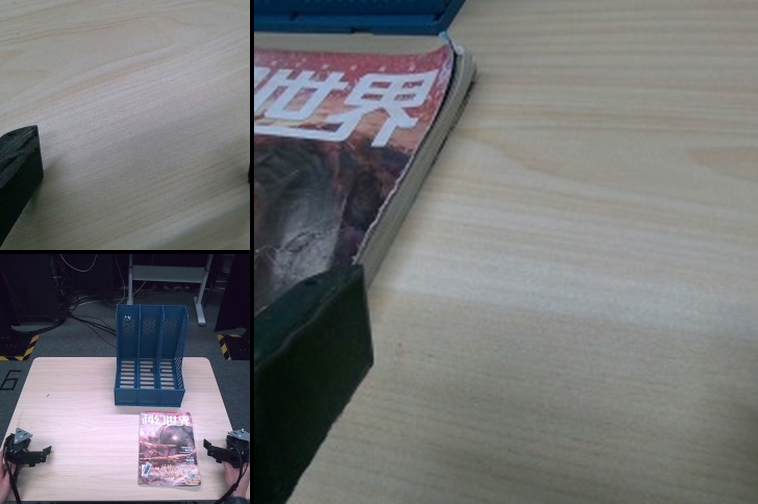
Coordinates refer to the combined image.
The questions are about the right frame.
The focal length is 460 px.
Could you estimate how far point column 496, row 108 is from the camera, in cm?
Approximately 18.3 centimeters.
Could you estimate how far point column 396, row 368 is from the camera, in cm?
Approximately 12.6 centimeters.
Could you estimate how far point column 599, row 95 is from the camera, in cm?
Approximately 17.7 centimeters.
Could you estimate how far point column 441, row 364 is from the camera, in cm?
Approximately 12.4 centimeters.
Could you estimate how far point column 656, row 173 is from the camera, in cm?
Approximately 14.9 centimeters.
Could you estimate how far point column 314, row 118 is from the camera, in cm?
Approximately 18.5 centimeters.
